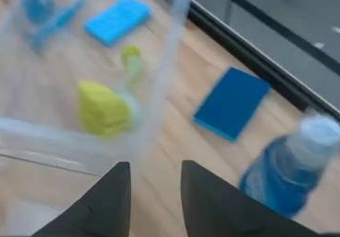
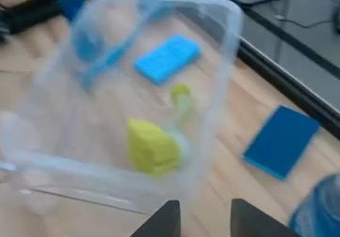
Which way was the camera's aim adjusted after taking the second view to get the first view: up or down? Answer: down
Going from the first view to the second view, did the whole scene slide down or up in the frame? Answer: down
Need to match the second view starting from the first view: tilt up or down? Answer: up
